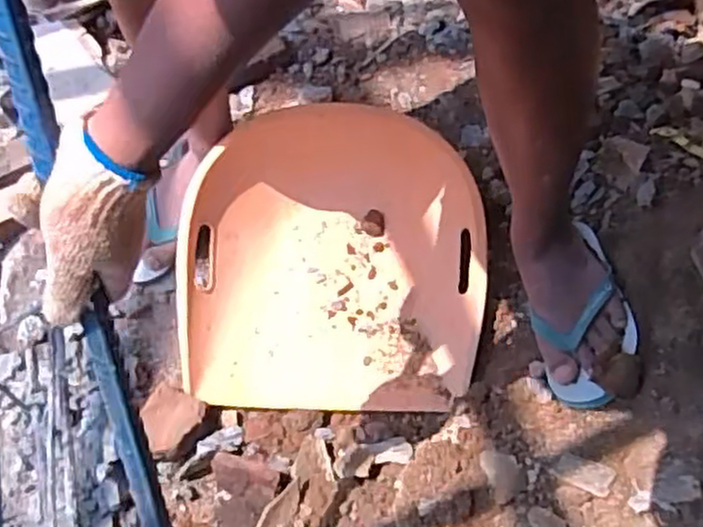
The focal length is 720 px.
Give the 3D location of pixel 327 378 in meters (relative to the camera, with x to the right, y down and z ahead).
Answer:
(-0.031, 0.153, 0.955)

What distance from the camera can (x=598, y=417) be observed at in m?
0.785

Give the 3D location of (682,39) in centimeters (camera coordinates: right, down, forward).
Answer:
(49.3, -33.4, 107.3)

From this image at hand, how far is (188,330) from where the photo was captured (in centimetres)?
95.1

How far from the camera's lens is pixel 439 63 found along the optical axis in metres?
1.130

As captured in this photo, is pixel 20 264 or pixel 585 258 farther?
pixel 20 264

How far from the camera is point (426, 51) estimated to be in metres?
1.144

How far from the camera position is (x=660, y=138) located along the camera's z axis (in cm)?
97.7

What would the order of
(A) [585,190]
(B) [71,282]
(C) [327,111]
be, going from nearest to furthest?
(B) [71,282], (A) [585,190], (C) [327,111]

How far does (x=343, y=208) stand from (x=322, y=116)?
0.147 m

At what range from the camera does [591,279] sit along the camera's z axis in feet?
2.820

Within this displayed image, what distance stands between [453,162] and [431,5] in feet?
1.155

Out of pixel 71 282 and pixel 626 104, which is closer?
pixel 71 282

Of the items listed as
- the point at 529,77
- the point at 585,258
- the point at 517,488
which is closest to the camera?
the point at 529,77

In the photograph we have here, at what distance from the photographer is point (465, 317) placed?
0.927 metres

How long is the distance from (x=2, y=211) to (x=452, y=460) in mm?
728

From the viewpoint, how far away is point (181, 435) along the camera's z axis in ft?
2.876

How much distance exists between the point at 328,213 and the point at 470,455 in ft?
1.412

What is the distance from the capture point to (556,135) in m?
0.678

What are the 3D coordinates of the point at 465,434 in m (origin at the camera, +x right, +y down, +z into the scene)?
(0.135, 0.203, 0.847)

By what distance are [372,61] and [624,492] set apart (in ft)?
2.424

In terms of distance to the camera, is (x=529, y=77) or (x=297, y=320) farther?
(x=297, y=320)

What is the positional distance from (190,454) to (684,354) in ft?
1.906
